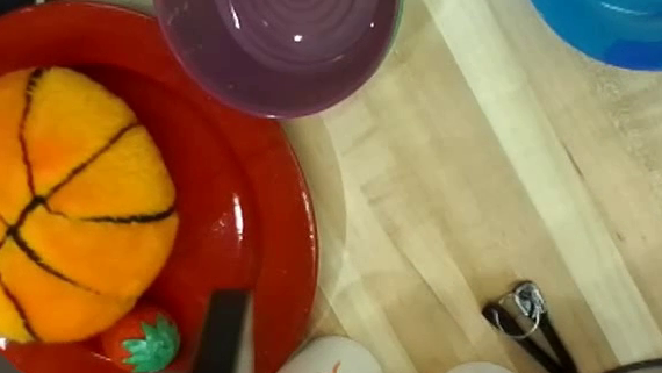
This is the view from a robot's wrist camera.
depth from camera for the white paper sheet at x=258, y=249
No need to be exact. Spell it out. no white paper sheet visible
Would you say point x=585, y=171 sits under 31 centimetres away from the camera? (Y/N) N
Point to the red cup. no red cup in this image
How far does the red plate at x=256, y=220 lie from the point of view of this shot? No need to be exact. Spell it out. forty-nine centimetres
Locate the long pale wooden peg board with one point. no long pale wooden peg board in view
